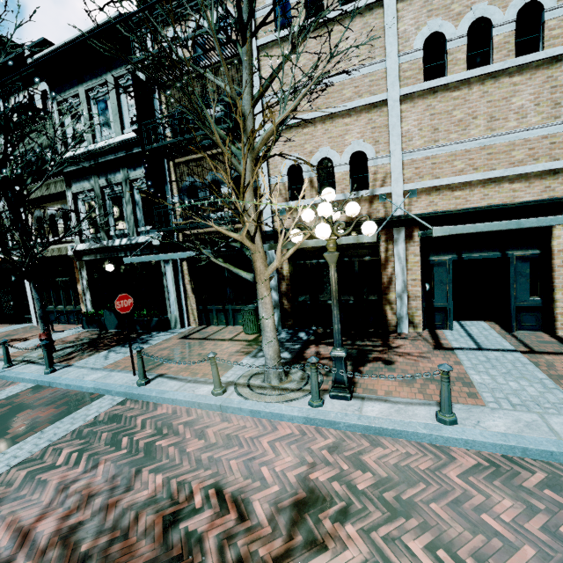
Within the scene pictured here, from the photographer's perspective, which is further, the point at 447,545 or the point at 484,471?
the point at 484,471

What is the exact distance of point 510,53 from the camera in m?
6.75

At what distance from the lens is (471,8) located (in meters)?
6.89

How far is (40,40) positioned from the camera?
38.0 ft

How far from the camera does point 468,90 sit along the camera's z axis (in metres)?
7.13

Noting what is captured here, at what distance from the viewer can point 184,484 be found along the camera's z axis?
11.9 feet

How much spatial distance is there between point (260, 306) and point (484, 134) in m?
7.15

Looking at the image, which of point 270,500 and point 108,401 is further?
point 108,401

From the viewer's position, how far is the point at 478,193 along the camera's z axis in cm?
736

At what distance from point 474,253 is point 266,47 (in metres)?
8.79

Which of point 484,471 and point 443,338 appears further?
point 443,338

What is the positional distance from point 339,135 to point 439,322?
628cm

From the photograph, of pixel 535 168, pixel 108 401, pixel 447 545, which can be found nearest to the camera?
pixel 447 545

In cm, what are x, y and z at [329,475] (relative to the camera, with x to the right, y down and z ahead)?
(61, 246, 357)

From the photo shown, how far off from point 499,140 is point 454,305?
4.72 meters

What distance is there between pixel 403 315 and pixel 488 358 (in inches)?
95.8

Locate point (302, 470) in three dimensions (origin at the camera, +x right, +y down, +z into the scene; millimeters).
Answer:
(271, 2476, 3693)

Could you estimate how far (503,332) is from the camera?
7.64 m

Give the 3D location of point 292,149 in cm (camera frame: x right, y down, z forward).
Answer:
(35, -416, 891)

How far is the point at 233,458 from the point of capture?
4012 mm

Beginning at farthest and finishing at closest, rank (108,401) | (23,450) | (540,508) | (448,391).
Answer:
(108,401) > (23,450) > (448,391) > (540,508)

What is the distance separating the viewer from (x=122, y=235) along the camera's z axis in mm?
11820

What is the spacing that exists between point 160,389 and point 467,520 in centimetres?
551
